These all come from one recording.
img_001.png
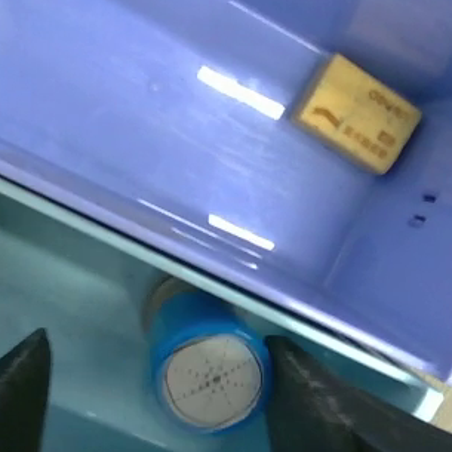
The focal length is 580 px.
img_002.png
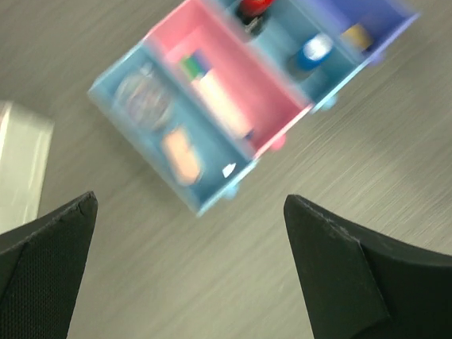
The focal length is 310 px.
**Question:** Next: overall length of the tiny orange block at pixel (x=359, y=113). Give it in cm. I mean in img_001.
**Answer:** 3.4 cm

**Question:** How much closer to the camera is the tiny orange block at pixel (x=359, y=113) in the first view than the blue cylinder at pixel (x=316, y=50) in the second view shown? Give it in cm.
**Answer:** 14.7 cm

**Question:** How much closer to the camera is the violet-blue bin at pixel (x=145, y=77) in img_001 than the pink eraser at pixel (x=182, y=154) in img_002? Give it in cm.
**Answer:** 16.0 cm

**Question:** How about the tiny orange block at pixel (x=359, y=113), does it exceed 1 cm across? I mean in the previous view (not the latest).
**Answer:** yes

